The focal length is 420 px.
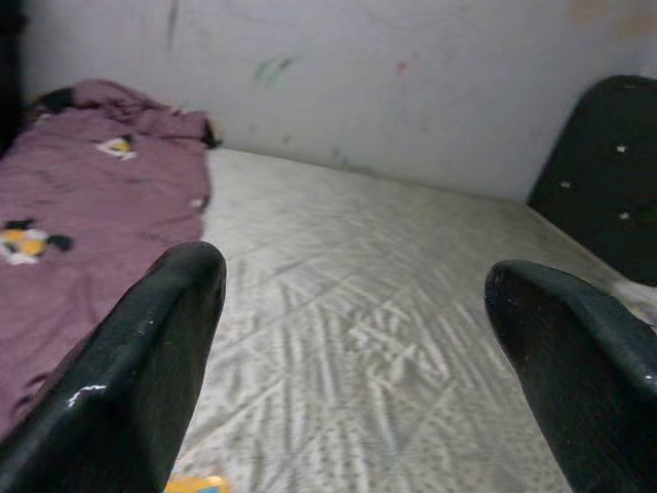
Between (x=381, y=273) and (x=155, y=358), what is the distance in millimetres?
883

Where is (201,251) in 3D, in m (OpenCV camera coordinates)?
(-0.028, 0.001, 0.092)

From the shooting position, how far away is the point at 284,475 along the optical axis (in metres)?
0.484

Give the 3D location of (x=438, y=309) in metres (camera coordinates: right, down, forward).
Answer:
(0.226, 0.128, 0.869)

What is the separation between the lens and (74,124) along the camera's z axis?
1082 millimetres

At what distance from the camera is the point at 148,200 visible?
0.901 metres

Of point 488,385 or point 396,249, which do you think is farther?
point 396,249

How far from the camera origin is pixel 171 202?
0.920 m

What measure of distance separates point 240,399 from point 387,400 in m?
0.215

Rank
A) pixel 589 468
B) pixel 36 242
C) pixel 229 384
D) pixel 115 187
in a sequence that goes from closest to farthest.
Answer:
pixel 589 468 < pixel 229 384 < pixel 36 242 < pixel 115 187

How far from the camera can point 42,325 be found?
1.792ft

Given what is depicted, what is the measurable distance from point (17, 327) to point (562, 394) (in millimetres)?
647

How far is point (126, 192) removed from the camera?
0.905 meters

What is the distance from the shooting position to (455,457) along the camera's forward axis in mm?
561

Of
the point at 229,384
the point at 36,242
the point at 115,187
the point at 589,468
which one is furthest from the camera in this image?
the point at 115,187

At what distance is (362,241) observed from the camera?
1.051 meters

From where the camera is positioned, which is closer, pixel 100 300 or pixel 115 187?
pixel 100 300

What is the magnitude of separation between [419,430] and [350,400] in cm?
10.4

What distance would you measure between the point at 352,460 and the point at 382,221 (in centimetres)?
76.7

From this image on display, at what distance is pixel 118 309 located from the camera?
6.8 cm

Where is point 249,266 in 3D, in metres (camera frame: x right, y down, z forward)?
(-0.159, 0.037, 0.831)

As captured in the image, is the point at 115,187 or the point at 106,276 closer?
the point at 106,276

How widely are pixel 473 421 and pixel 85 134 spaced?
3.574 feet
